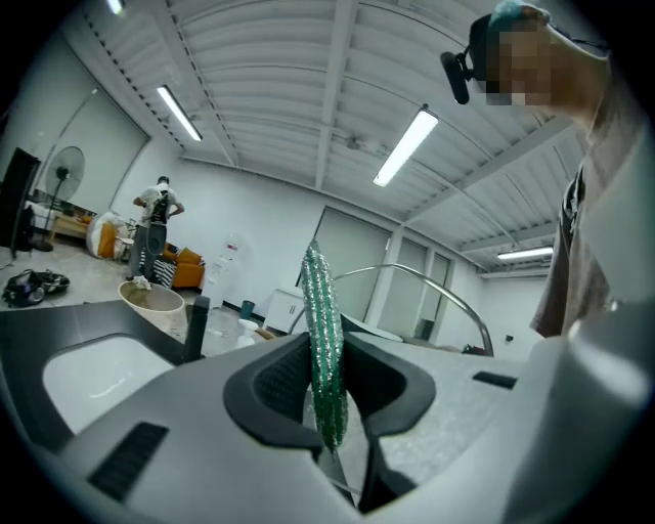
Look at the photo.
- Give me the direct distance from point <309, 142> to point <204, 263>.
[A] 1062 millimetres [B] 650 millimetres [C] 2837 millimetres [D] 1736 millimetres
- [C] 2837 millimetres
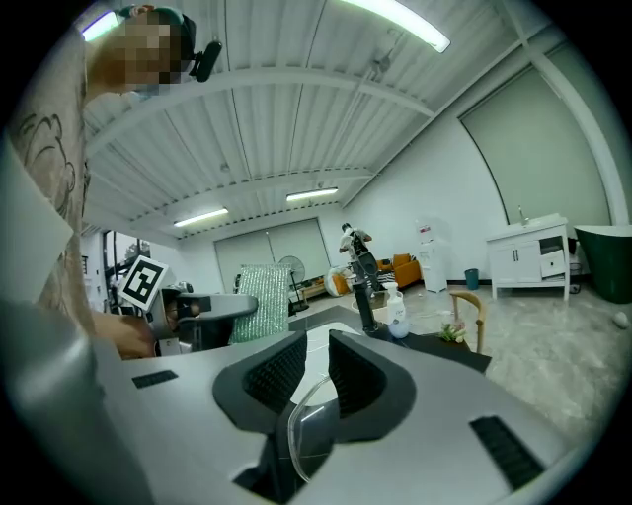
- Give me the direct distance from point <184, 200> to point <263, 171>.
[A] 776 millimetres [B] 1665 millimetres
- [B] 1665 millimetres
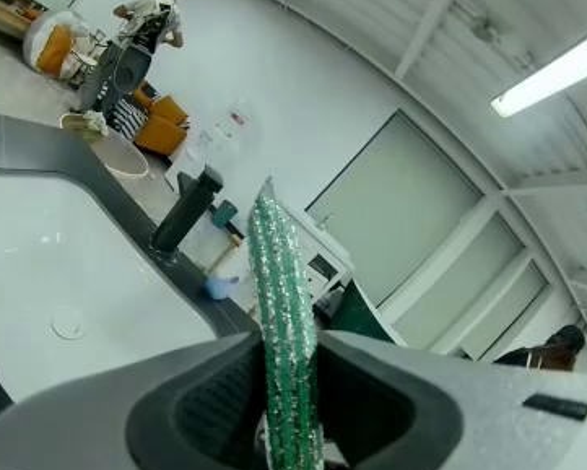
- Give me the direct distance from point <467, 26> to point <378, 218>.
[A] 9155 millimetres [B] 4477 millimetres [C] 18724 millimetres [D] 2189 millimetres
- [D] 2189 millimetres
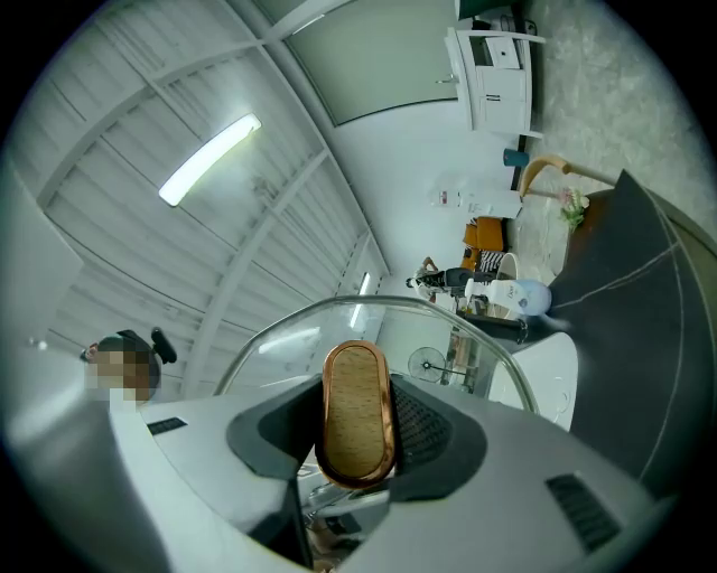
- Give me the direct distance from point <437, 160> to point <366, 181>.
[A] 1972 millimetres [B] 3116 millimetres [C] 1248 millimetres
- [C] 1248 millimetres
